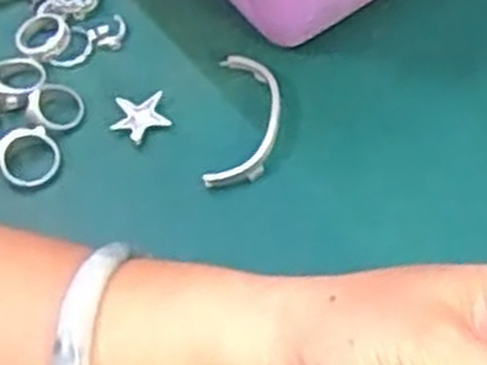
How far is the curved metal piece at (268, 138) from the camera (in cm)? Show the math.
Edges: (241, 54), (218, 189)
True size ≈ 5.8 cm
Size in the image = √((241 − 218)² + (189 − 54)²) = 137 px
Focal length ≈ 900 px
Distance from the camera = focal length × true size ÷ size in the image = 900 × 5.8 ÷ 137 = 38.1 cm
